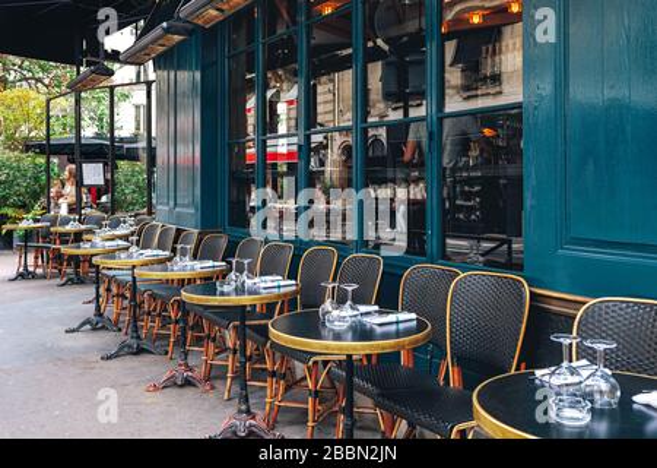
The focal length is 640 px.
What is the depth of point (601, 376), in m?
1.990
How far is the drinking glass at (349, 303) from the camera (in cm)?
323.3
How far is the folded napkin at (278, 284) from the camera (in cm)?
417.2
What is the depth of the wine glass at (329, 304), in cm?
324.3
